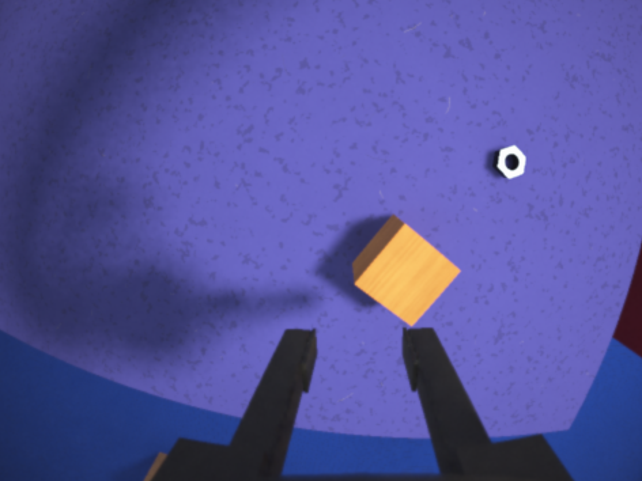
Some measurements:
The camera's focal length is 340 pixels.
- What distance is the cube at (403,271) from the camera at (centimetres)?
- Close to 18.3 centimetres.
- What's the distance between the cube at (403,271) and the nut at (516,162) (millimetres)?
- Roughly 113 millimetres in a straight line.
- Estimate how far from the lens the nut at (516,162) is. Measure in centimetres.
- Depth: 20.2 centimetres.
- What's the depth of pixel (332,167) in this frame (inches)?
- Roughly 8.5 inches from the viewpoint.
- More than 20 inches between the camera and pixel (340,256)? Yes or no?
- no
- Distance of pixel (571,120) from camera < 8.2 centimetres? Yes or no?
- no
